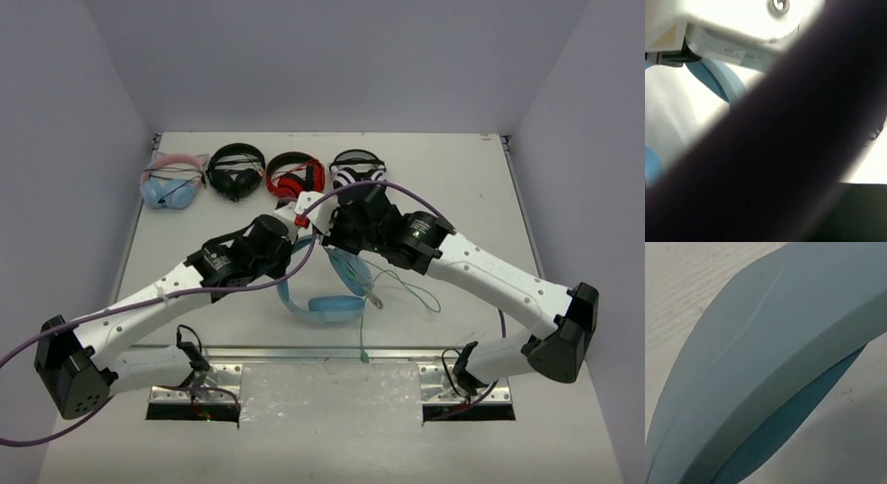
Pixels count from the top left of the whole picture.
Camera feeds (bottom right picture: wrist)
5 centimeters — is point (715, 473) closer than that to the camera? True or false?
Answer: False
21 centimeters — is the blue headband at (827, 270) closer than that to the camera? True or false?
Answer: True
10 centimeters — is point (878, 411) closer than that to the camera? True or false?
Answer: False
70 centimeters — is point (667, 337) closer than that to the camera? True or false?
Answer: True
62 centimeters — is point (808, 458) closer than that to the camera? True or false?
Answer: True
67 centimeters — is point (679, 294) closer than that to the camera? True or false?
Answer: True
